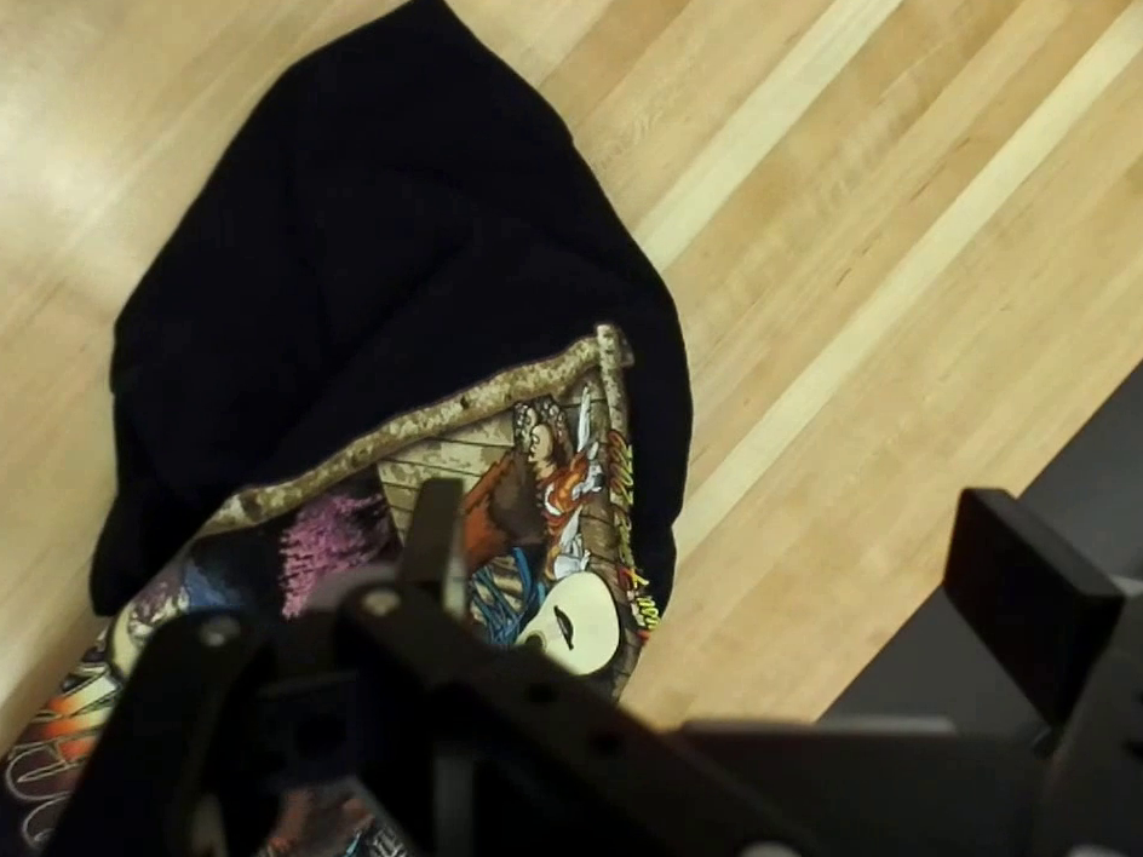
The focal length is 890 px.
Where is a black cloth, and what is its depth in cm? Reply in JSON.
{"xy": [401, 249], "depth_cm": 34.5}
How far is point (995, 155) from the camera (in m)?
0.464
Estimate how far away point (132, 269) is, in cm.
34.4
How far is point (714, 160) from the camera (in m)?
0.410
